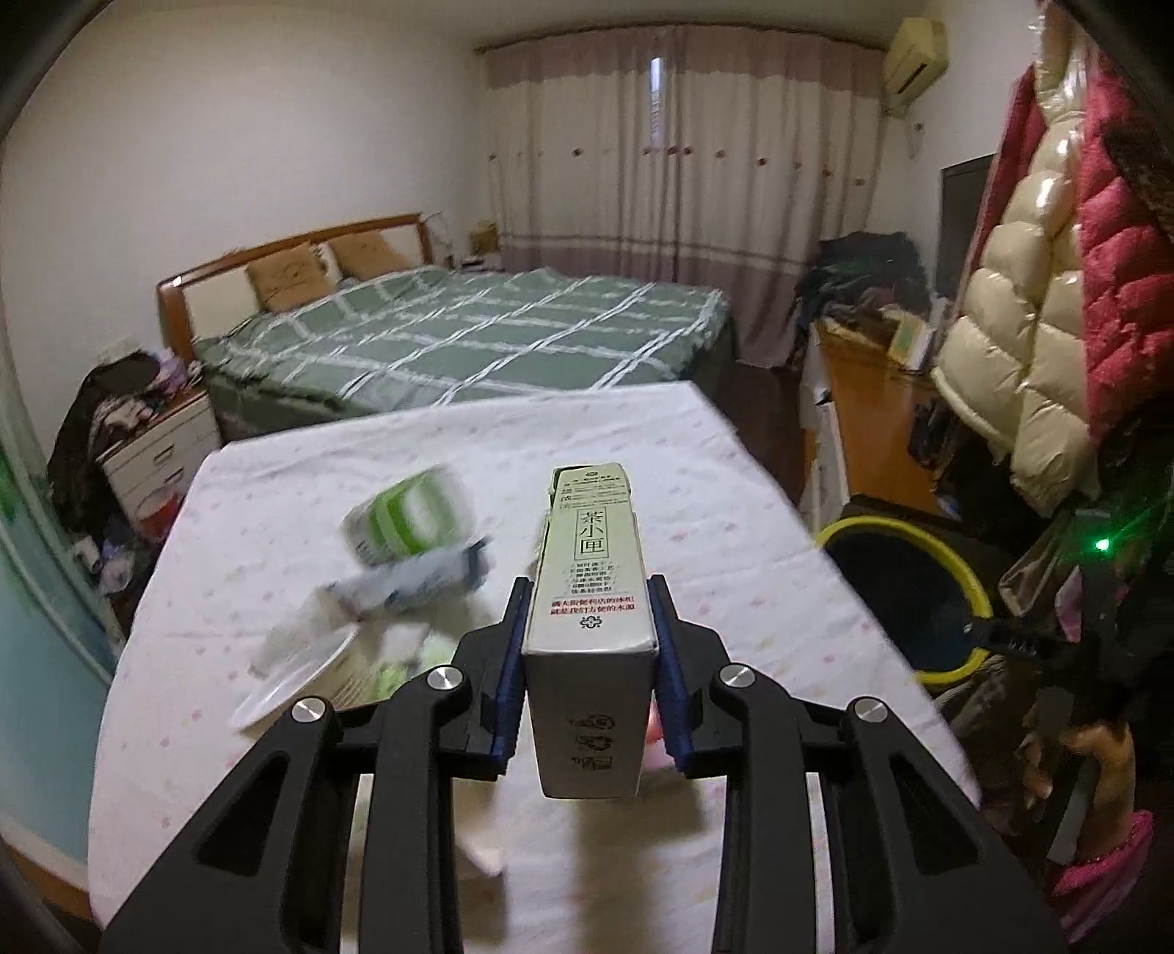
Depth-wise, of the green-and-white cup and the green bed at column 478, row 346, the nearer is the green-and-white cup.
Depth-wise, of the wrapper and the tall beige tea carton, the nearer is the tall beige tea carton.
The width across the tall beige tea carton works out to 1.2 inches.
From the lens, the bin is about 17.6 inches away.
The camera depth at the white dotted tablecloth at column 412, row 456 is 18.0 inches.
